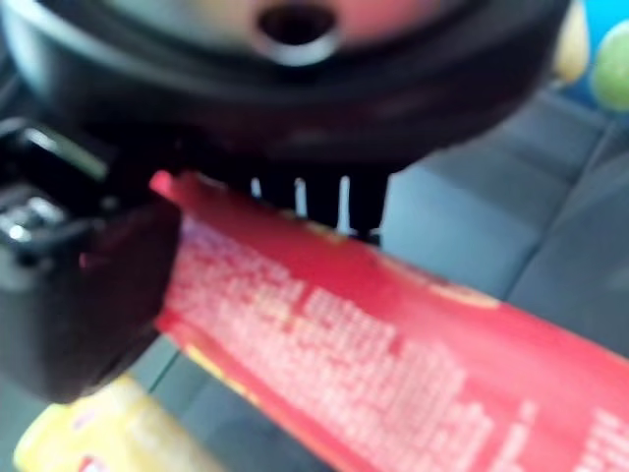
### Estimate depth: point [485, 311].
Approximately 7.0 centimetres

### How far from the camera would you say point [265, 337] is?
Approximately 7.3 centimetres

### Checking: how far is point [485, 311] from point [364, 431]?
Approximately 3.9 centimetres

### If I'm looking through this camera, how far away is point [291, 239]?
Approximately 7.9 centimetres

### Checking: how far is point [60, 369] from my camera right now?
Approximately 7.0 centimetres

### How far is point [383, 266] from where the picture was taken?
Approximately 7.5 centimetres

### Estimate how far from the lens point [335, 428] is.
Approximately 6.5 centimetres

